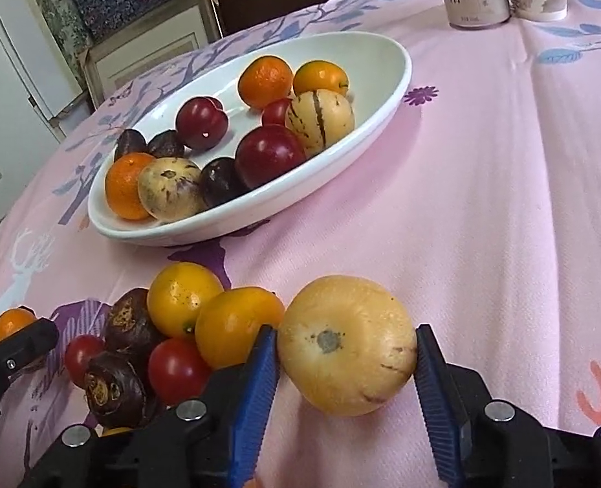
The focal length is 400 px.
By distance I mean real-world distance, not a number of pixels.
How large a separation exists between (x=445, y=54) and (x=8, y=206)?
4.646ft

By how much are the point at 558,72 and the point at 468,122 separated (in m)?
0.085

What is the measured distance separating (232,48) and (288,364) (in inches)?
20.44

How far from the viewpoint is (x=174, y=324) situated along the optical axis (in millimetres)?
165

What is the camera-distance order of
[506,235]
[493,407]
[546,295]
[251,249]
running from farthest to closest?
[251,249]
[506,235]
[546,295]
[493,407]

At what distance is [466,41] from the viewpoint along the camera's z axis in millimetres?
299

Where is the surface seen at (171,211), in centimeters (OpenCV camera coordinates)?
(-7.6, -1.8, 22.6)

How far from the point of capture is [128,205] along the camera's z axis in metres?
0.246

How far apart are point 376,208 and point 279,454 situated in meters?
0.126

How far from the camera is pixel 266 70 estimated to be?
0.954 ft

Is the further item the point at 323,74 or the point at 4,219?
the point at 4,219

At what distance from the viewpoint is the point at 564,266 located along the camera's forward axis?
5.19 inches

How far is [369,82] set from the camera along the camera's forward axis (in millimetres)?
272

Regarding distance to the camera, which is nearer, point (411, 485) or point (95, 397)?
point (411, 485)

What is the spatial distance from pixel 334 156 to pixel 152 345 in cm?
12.6

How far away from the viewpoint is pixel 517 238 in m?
0.151

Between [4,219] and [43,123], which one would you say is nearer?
[4,219]

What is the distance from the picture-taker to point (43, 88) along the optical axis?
3.973ft

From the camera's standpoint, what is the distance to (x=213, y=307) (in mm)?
154

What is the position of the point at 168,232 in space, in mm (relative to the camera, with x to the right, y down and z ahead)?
(-66, -6, 192)

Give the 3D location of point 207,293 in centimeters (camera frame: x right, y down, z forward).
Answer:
(-4.1, 2.2, 17.1)

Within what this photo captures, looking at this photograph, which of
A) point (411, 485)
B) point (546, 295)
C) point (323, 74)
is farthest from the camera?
point (323, 74)
